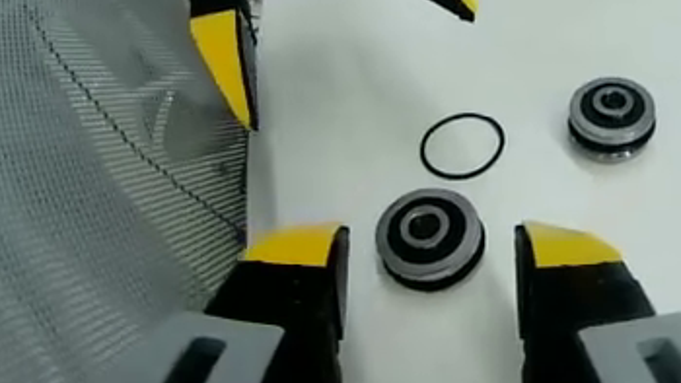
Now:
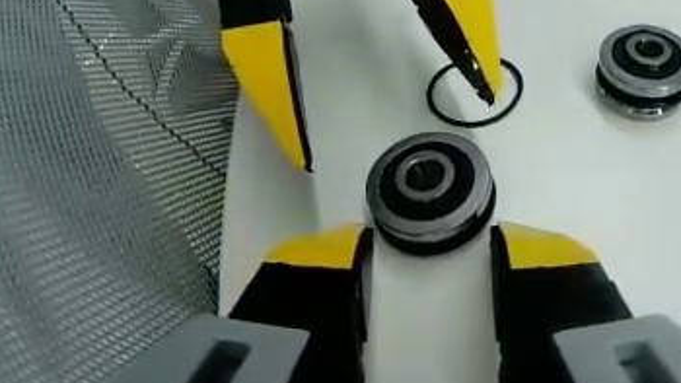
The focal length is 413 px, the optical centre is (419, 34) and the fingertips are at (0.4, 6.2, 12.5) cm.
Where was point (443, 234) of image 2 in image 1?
[442, 273]
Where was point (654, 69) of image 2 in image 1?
[619, 118]
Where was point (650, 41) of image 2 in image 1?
[614, 94]
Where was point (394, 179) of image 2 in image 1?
[398, 229]
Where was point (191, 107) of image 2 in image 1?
[186, 154]
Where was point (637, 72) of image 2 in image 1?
[603, 124]
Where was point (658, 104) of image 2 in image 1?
[625, 148]
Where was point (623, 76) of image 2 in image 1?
[591, 128]
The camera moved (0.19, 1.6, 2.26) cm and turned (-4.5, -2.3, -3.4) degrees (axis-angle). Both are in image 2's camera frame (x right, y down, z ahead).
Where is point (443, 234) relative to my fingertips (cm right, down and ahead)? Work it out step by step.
Same point in image 1: (442, 273)
Lens distortion: too large to triangulate
Depth by eye ≈ 11.4 cm
Right of the camera ≈ 0.7 cm
Down from the camera ≈ 6.0 cm
From the fingertips = (right, down, depth) - fingertips = (0.7, 6.0, 11.4) - (0.4, 6.2, 12.5) = (0.3, -0.2, -1.1) cm
Between the fingers? yes
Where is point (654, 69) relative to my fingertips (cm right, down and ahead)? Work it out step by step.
Same point in image 1: (619, 118)
Lens distortion: too large to triangulate
Depth by eye ≈ 14.3 cm
Right of the camera ≈ 9.2 cm
Down from the camera ≈ 1.4 cm
From the fingertips = (right, down, depth) - fingertips = (9.2, 1.4, 14.3) - (0.4, 6.2, 12.5) = (8.8, -4.8, 1.8) cm
Between the fingers? no
